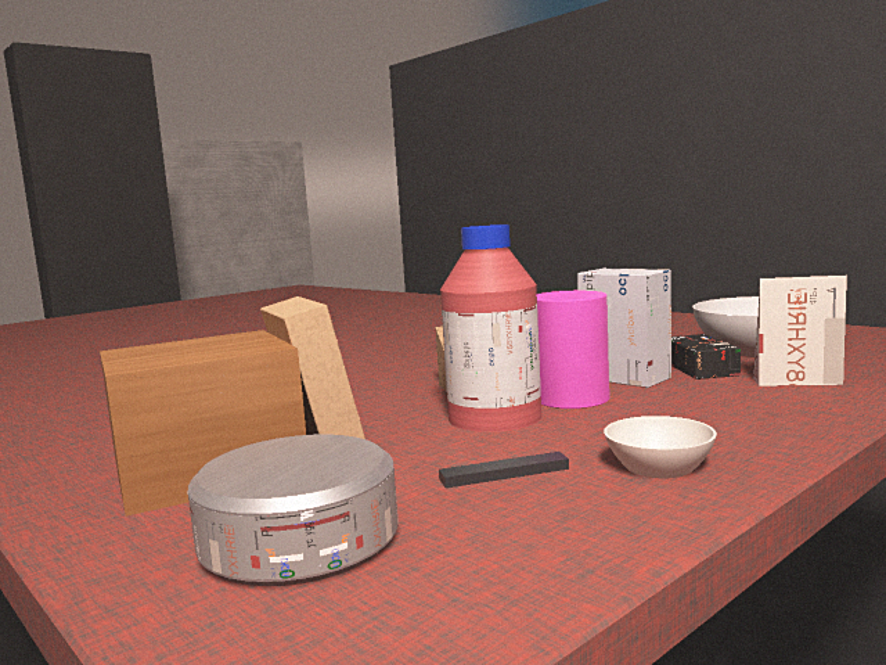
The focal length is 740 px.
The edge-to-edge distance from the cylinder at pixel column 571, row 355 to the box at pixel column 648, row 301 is 1.0 in.
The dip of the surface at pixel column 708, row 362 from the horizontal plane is 90°.
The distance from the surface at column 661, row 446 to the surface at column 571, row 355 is 4.1 in.
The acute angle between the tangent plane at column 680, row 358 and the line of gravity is 0°.
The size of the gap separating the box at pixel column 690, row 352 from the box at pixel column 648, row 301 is 0.6 in.
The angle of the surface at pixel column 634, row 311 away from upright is 0°.
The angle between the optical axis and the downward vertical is 80°.
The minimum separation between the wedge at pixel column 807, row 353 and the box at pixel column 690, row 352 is 0.5 in.
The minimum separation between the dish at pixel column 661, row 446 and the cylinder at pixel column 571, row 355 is 3.4 in.
